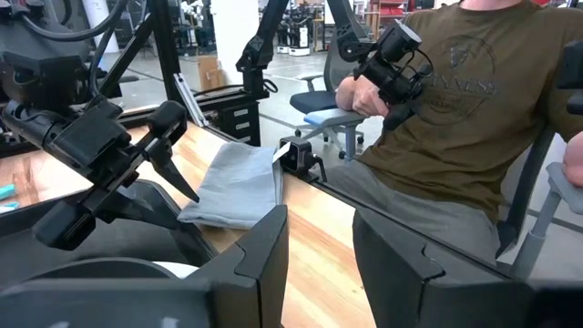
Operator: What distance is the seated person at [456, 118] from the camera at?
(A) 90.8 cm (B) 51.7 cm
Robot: (B)
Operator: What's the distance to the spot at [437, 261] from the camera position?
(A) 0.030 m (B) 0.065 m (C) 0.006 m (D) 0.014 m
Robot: (B)
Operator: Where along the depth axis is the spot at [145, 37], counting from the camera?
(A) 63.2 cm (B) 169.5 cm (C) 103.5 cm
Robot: (A)
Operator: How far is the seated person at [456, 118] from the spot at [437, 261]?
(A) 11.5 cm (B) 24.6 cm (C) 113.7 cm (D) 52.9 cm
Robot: (D)
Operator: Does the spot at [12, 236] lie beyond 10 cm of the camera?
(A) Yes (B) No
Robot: (A)
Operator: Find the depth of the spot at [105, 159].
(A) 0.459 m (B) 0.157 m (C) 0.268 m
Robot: (C)
